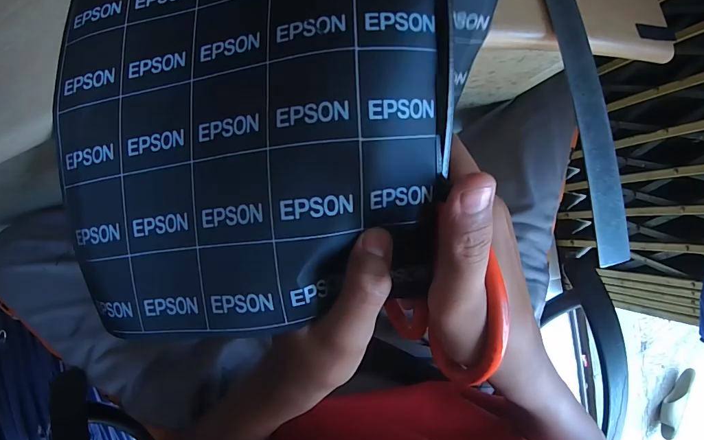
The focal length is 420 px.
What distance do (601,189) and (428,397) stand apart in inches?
8.34

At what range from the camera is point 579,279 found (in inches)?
16.44

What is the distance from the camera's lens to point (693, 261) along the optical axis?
1.812 ft

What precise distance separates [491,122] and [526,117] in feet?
0.125

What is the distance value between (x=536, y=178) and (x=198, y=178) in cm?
33.9

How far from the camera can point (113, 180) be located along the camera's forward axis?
0.188m

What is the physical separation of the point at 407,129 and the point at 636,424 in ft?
4.693

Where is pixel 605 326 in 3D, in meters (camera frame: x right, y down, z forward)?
(0.273, 0.109, 0.388)

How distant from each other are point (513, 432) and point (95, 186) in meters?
0.326

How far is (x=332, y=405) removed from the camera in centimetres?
32.5

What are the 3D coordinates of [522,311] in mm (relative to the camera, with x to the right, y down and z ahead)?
(86, 45, 198)

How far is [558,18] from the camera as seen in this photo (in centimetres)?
21.3

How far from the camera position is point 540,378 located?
0.210 m

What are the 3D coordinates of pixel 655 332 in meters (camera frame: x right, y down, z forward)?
(0.981, 0.335, 1.075)

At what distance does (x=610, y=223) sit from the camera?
210 mm

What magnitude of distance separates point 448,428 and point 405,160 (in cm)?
21.8

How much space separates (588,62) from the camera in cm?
21.5

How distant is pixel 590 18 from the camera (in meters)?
0.218
